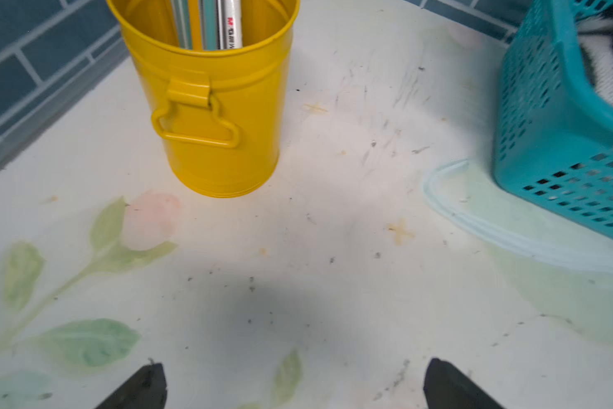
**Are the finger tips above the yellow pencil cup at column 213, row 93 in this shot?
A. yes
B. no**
B.

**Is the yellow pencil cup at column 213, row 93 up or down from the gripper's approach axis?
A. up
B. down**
A.

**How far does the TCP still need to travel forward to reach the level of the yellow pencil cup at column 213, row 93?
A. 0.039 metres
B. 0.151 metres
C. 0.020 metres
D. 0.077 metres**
D.

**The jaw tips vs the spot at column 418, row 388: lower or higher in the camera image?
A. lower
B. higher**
B.

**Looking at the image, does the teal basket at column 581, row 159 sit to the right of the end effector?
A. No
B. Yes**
B.

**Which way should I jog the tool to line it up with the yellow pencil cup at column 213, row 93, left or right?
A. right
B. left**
B.

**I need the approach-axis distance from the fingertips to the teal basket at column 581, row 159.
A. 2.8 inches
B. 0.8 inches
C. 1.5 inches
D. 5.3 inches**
D.

